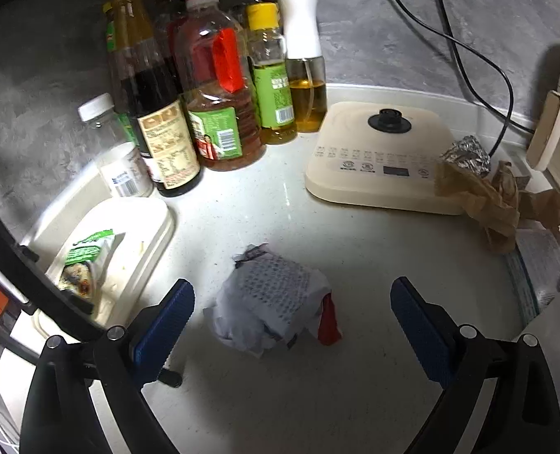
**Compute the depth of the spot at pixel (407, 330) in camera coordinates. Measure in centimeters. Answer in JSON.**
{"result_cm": 9.0}

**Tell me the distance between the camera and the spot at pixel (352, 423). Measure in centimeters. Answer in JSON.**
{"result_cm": 10.3}

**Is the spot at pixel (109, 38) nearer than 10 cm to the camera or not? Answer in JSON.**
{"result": false}

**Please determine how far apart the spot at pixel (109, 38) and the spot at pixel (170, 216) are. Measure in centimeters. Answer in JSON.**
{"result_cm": 21.6}

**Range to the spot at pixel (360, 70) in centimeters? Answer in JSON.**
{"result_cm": 31.9}

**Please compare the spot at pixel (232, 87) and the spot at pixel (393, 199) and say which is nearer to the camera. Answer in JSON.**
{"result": "spot at pixel (393, 199)"}

